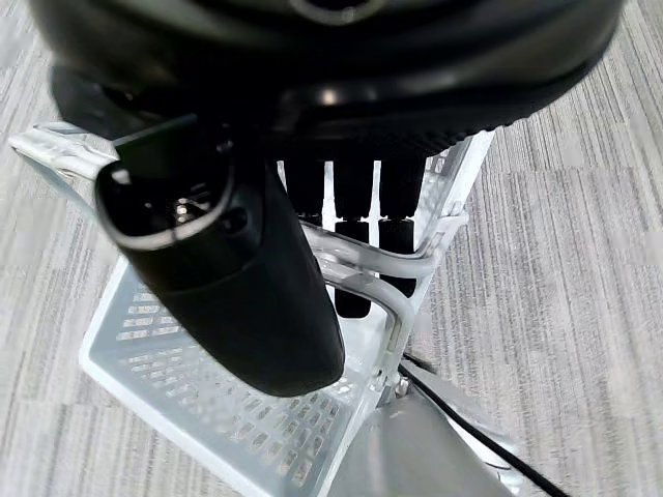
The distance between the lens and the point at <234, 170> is 5.5 centimeters.
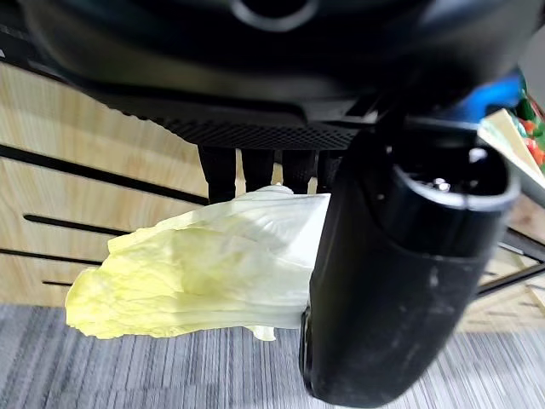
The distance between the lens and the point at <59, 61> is 4.7 centimeters.
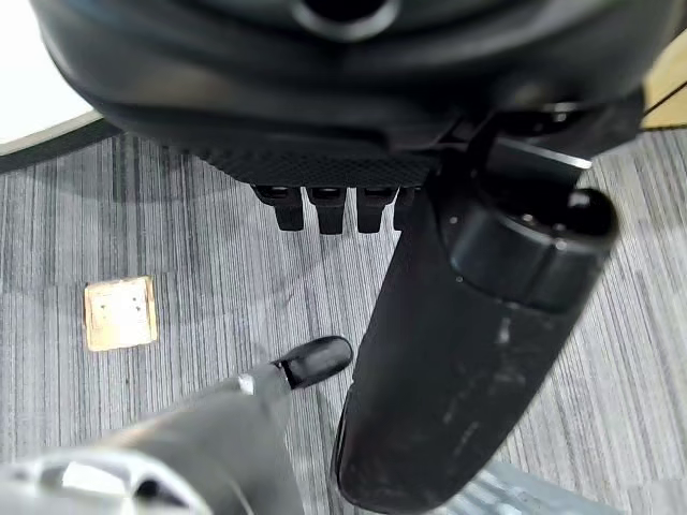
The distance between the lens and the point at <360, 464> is 7.5 centimeters.
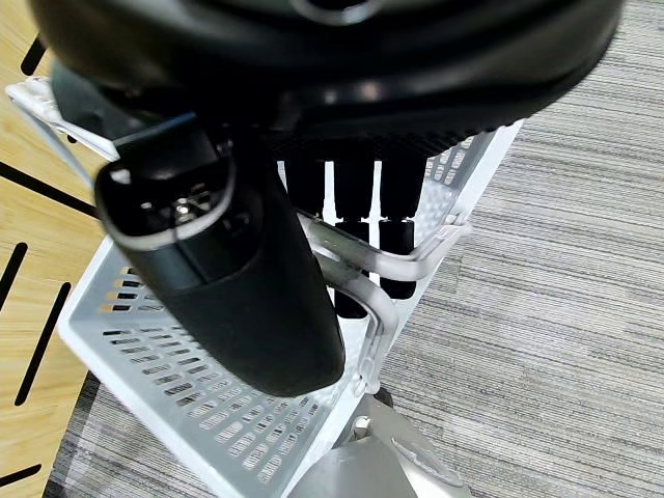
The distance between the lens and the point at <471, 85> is 5.1 centimeters.
